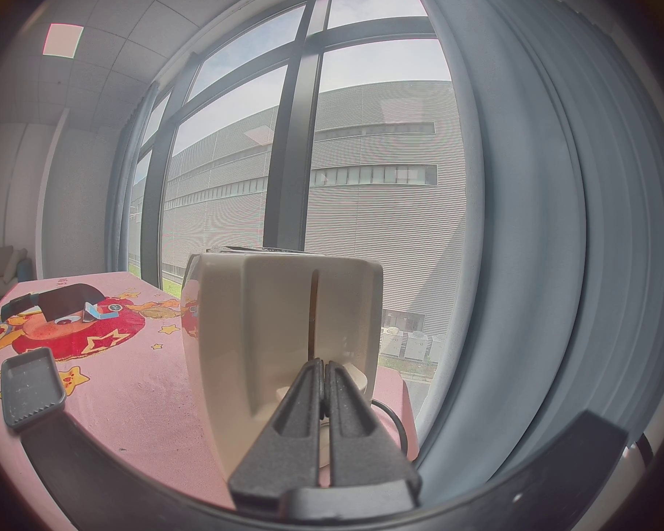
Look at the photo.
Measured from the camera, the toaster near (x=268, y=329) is 7.8 centimeters away.
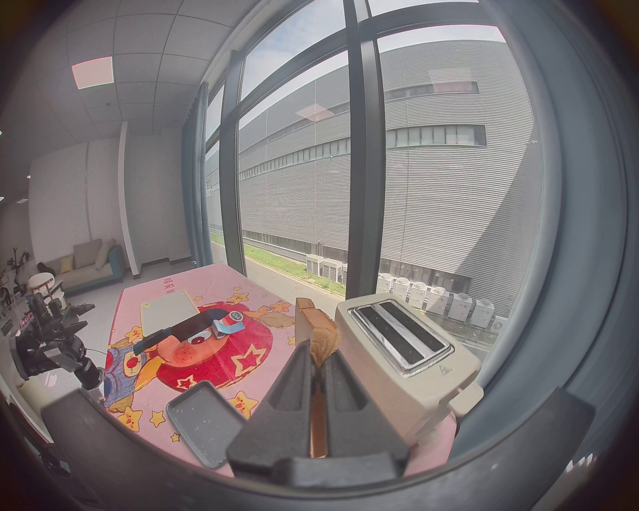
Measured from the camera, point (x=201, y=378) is 26.4 centimeters away.
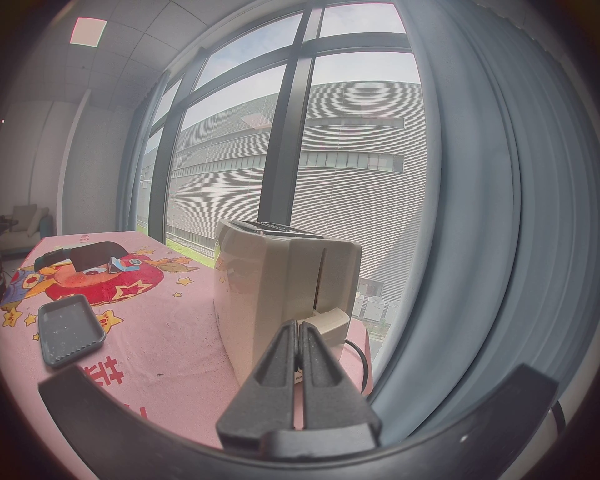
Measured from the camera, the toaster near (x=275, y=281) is 11.0 centimeters away.
